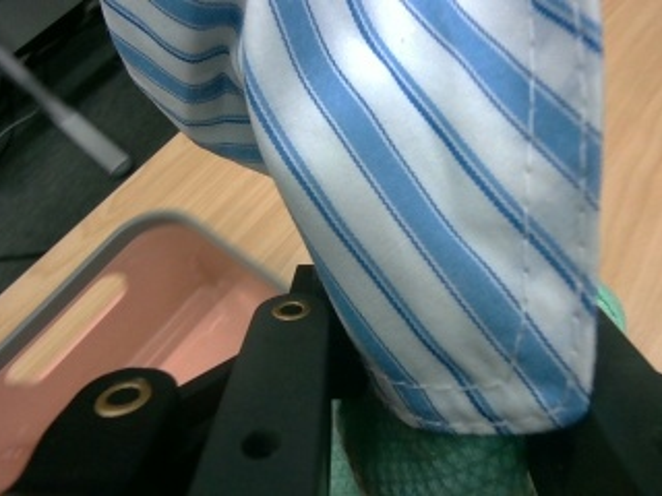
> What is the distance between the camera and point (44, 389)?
around 11.7 in
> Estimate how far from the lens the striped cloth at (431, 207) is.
around 2.3 in
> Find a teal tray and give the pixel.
teal tray not visible
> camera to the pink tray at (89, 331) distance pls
around 11.9 in
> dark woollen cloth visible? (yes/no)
no
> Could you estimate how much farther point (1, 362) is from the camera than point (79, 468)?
around 8.7 in
